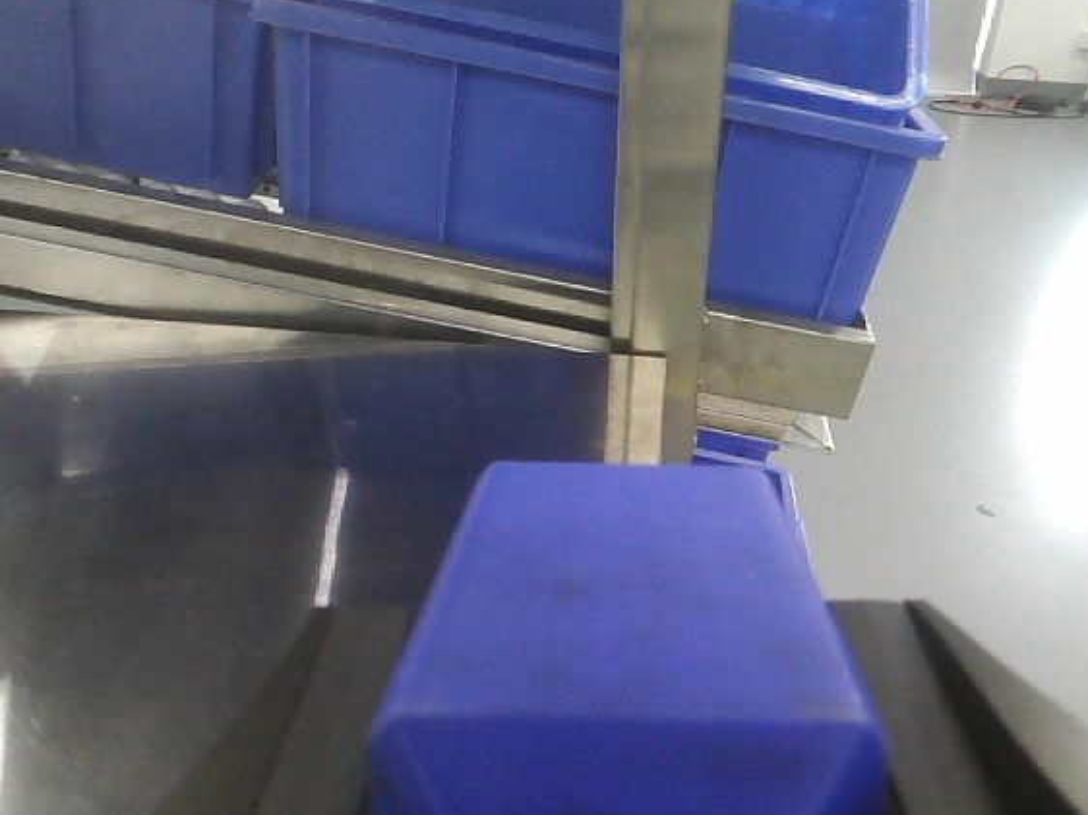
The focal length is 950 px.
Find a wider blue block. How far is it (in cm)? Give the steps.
Location: (626, 715)
Endpoints: (392, 684), (860, 684)
Span in pixels = 860 − 392 = 468 px
True span ≈ 3.7 cm
Depth = focal length × true span ÷ span in pixels = 950 × 3.7 ÷ 468 = 7.5 cm
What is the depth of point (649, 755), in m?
0.071
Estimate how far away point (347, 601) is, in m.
0.431
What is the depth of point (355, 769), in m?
0.082
